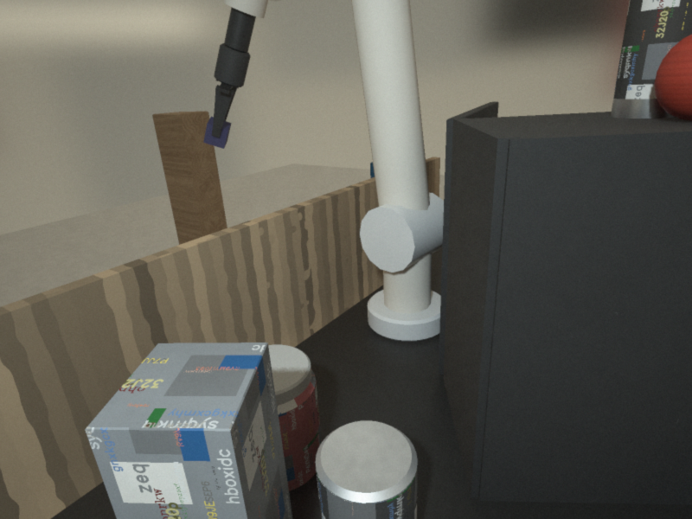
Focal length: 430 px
For this image, determine the depth of the surface at (538, 245). [cm] Number only.
Answer:
30.1
What's the front-to-back distance from the surface at (392, 499) to the surface at (436, 280), relative to the camera, in cm? Number only.
Answer:
55.1
Which one's nearer, the surface at (682, 101) or the block at pixel (222, 135)?
Answer:
surface at (682, 101)
Taking the surface at (631, 406) as the closer one, how much farther is the surface at (73, 517), in cm? Number only.
Answer:
5.5
Measure how far the surface at (392, 499) and the block at pixel (222, 135) are from each other. [cm] Number only.
Answer:
77.1
Guess how far the surface at (643, 80) is from the lens. [cm] Number only.
Answer:
34.2
